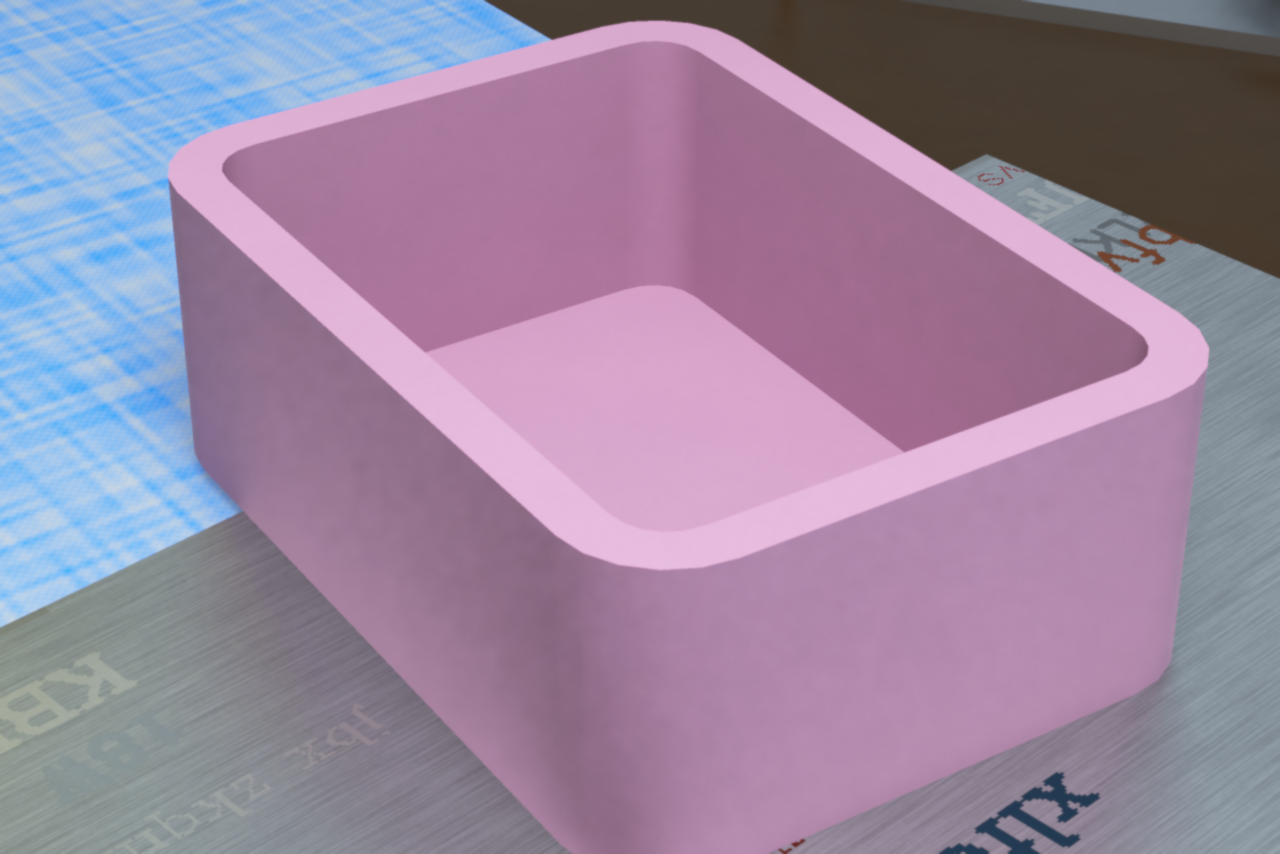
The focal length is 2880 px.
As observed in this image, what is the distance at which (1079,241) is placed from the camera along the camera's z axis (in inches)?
20.10

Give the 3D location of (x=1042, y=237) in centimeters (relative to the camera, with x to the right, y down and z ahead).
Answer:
(5.7, -2.7, 41.0)

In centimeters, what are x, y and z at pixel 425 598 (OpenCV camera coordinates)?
(-2.9, 2.3, 38.6)

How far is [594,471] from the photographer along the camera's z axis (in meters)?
0.441

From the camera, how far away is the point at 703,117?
46.8 centimetres

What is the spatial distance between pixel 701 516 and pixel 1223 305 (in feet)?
0.374

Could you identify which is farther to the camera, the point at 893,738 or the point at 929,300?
the point at 929,300

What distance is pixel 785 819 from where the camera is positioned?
1.211 feet

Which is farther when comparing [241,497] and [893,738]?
[241,497]

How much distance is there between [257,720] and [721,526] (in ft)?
0.270

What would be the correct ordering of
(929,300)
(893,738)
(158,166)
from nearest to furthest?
1. (893,738)
2. (929,300)
3. (158,166)

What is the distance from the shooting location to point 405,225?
1.501ft

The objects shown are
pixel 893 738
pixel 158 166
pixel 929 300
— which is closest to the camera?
pixel 893 738

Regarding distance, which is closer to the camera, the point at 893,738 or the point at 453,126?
the point at 893,738

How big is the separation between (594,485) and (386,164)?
0.061 meters

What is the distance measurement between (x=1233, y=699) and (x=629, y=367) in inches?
4.67

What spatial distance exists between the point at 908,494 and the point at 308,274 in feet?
0.317

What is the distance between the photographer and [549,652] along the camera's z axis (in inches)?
14.07

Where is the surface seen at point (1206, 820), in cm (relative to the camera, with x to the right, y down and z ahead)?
(7.4, 5.1, 37.6)

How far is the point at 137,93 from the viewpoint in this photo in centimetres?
56.7

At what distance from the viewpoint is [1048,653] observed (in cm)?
38.4

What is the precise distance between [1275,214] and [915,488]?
1.604 meters

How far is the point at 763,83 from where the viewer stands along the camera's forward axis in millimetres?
453
